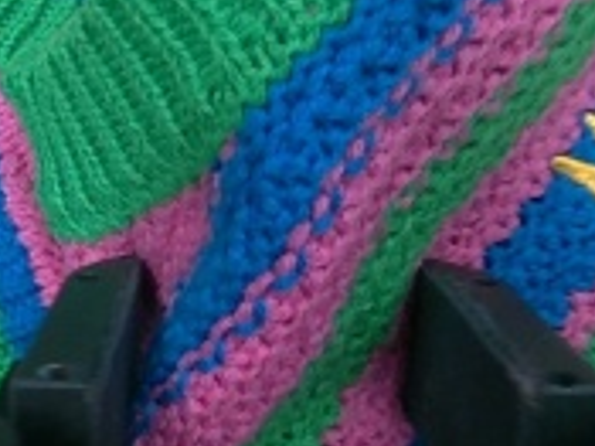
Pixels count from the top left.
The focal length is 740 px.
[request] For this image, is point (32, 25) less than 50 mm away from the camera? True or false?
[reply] False.
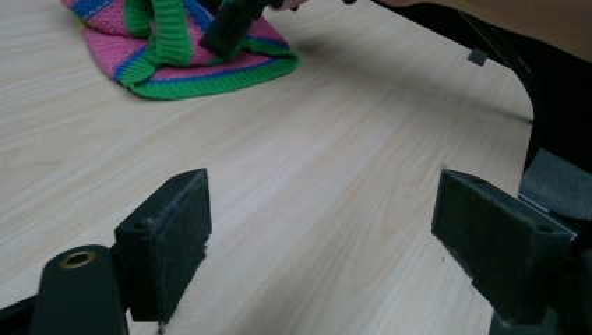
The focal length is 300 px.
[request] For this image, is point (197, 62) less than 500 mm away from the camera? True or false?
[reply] True.
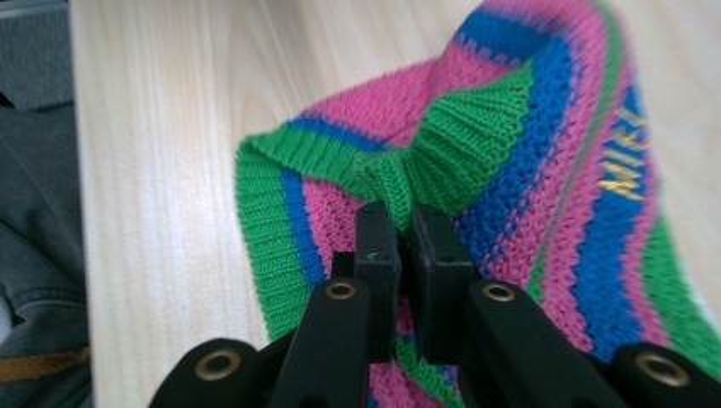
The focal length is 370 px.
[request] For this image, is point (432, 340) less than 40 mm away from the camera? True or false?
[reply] False.
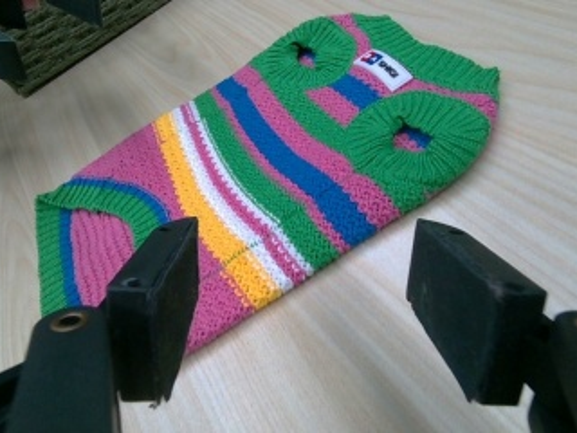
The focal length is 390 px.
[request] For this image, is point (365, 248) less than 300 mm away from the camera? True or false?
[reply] True.
